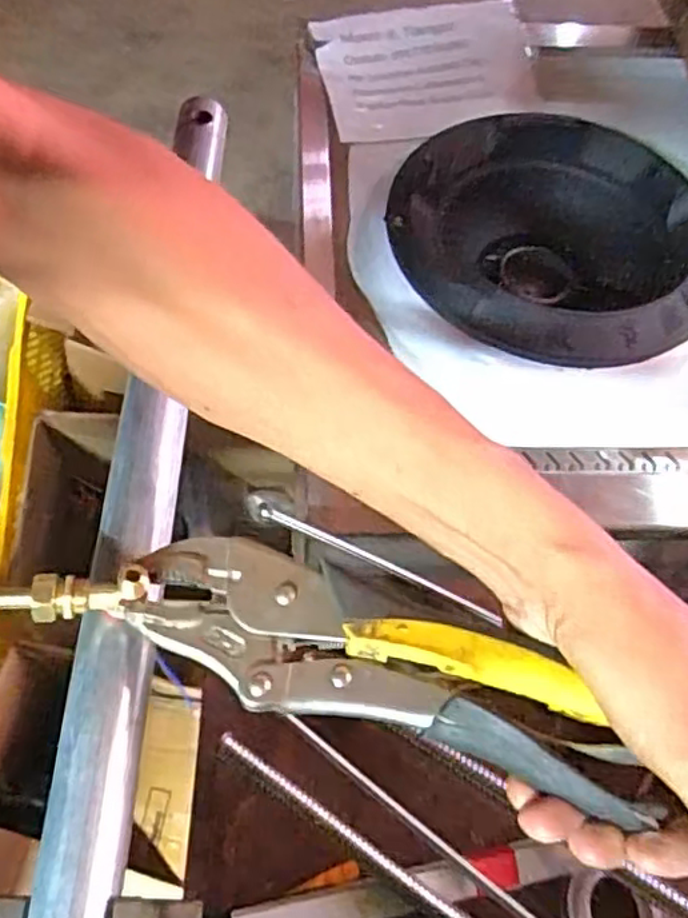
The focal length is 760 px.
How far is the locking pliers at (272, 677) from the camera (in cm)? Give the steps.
Opposite edges: (194, 537), (626, 830)
Actual span parallel to the image plane ≈ 19.5 cm
Span in the image = √((626 - 194)² + (830 - 537)²) = 522 px
Distance = focal length · actual span / span in the image = 760 · 19.5 / 522 = 28.4 cm
